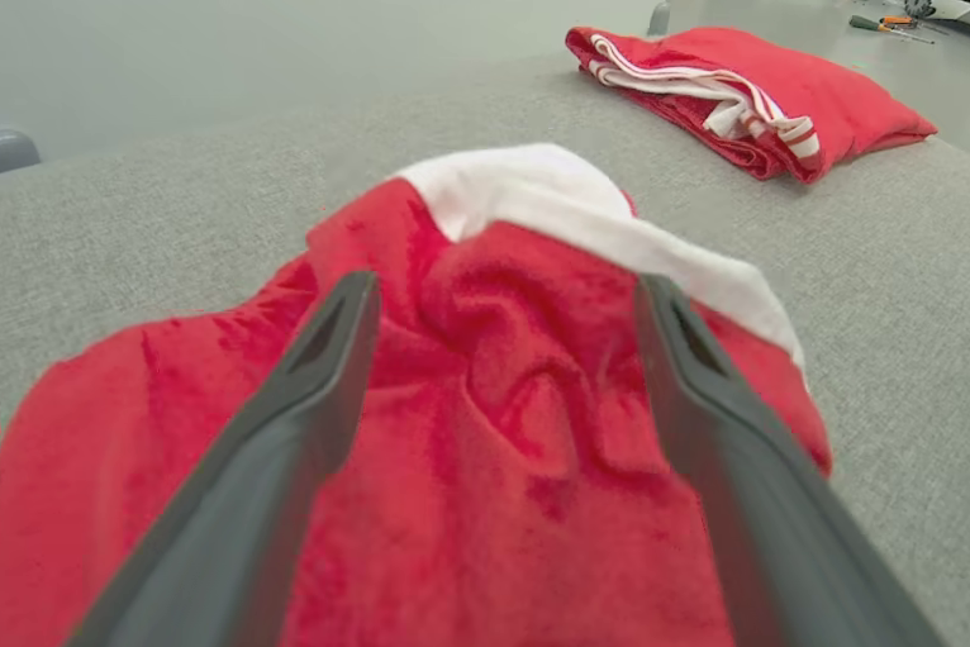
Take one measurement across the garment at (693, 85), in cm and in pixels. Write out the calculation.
Actual size ≈ 20.5 cm
Opposite edges: (567, 41), (878, 149)
Size in pixels = sqrt((878 - 567)^2 + (149 - 41)^2) = 329 px
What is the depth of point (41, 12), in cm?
48.6
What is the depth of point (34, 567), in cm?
10.5
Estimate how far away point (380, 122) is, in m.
0.342
